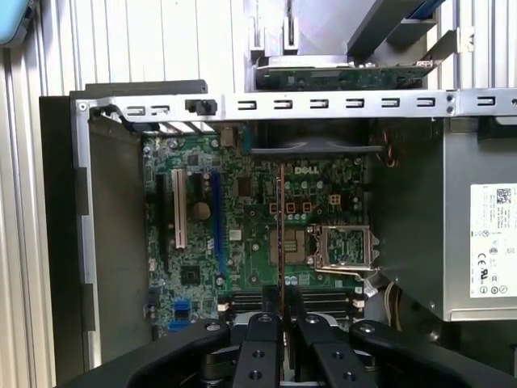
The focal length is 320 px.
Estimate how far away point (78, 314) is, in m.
0.206
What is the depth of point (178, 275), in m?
0.361
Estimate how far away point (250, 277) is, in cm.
36.1
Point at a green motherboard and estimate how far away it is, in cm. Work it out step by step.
Position in the image: (223, 254)
Opposite edges: (147, 233), (366, 220)
Size in pixels = sqrt((366 - 147)^2 + (233 - 220)^2) = 219 px
Real size: about 24.6 cm
Depth = focal length * real size / size in pixels = 320 * 24.6 / 219 = 35.9 cm
